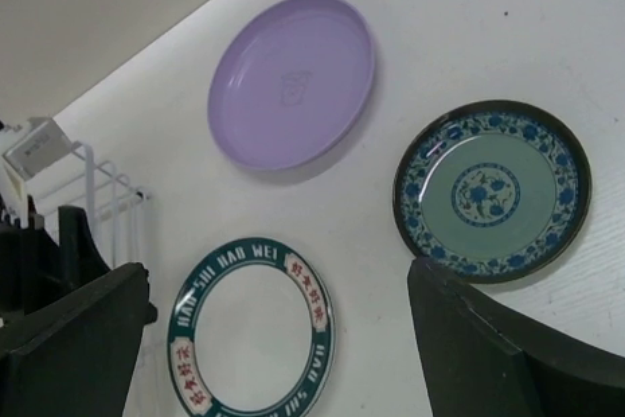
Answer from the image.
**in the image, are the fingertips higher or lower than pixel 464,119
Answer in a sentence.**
In the image, the fingertips appear lower than pixel 464,119.

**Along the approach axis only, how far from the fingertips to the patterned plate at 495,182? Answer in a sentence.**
The forward distance from the fingertips along the gripper's axis to the patterned plate at 495,182 is 20.3 cm.

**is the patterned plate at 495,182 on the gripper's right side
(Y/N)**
Y

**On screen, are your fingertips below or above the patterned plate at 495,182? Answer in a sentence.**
In the image, the fingertips are below the patterned plate at 495,182.

